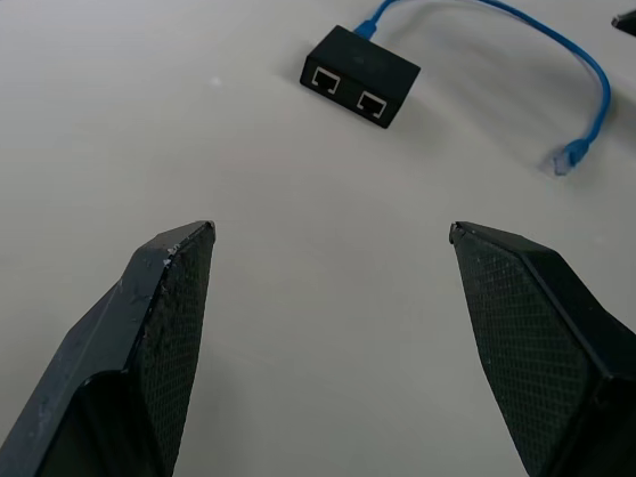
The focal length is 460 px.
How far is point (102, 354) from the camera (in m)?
0.059
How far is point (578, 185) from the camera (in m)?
0.245
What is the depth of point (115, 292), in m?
0.067
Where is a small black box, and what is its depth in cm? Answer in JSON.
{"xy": [355, 72], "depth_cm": 22.7}
